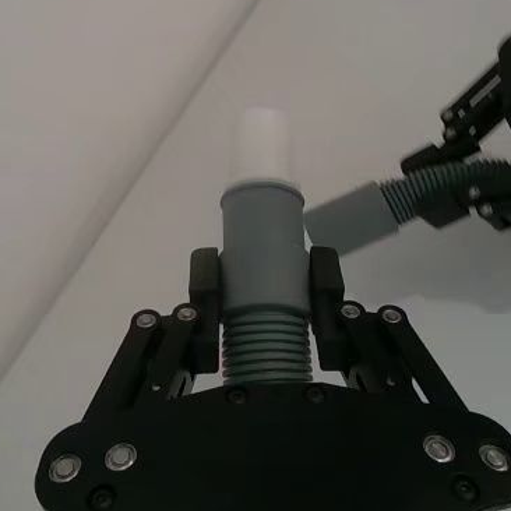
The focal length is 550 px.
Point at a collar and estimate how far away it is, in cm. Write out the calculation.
Pixel: (263, 233)
Opposite edges: (223, 247), (304, 245)
Span in the image = √((304 - 223)² + (247 - 245)²) = 81 px
Real span ≈ 2.3 cm
Distance = focal length · real span / span in the image = 550 · 2.3 / 81 = 15.6 cm
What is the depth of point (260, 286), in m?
0.14
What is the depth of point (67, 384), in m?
0.32
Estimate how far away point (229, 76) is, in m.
0.44
